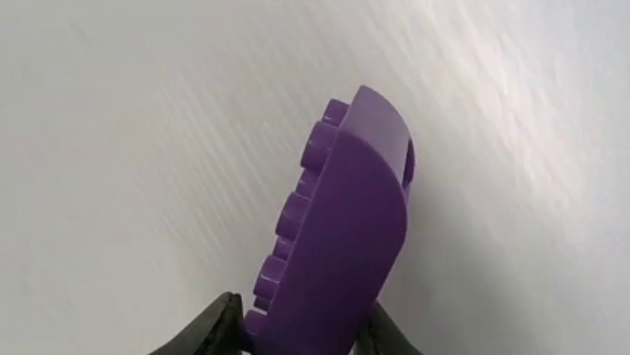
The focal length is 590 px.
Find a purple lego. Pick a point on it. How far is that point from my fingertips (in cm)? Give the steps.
Where the fingertips would meet: at (298, 307), depth ≈ 14.9 cm
Purple lego: at (339, 242), depth ≈ 11.0 cm
Forward = object depth − fingertip depth = 11.0 − 14.9 = -3.9 cm
Right of the fingertips ≈ 0.9 cm
Down from the fingertips ≈ -1.6 cm
Straight-line distance = √(forward² + right² + down²) = √((-3.9)² + 0.9² + (-1.6)²) = 4.3 cm
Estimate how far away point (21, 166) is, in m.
0.24
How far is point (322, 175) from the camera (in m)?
0.10
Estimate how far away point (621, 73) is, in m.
0.19
